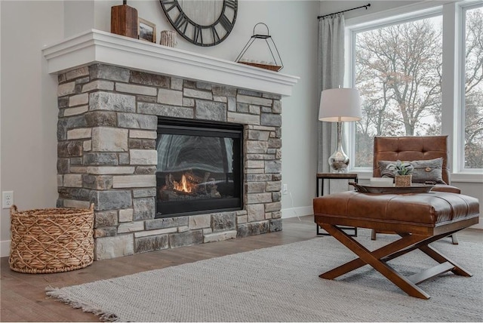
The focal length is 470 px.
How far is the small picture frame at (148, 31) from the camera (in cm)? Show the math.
Edge pixels: (138, 18), (155, 42)
True size ~ 22.3 cm
Size in the image = sqrt((155 - 138)**2 + (42 - 18)**2) = 29 px
Distance = focal length * true size / size in the image = 470 * 22.3 / 29 = 361.4 cm
